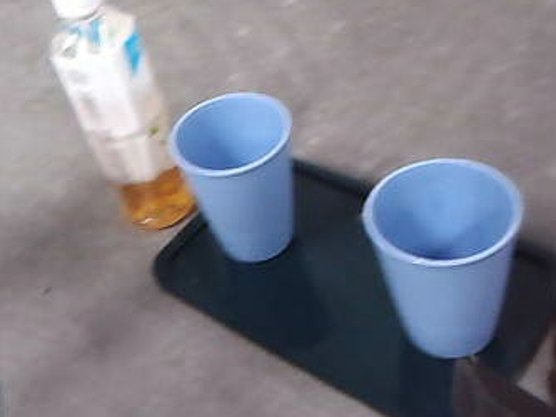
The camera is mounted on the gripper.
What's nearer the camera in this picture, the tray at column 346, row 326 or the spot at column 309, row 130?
Going with the tray at column 346, row 326.
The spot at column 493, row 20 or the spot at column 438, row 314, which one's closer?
The nearer one is the spot at column 438, row 314.
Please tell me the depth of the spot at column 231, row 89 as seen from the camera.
72.0 centimetres or so.
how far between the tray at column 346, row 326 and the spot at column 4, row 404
That's roughly 24.3 centimetres.
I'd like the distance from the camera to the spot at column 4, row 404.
51.5 centimetres, roughly.
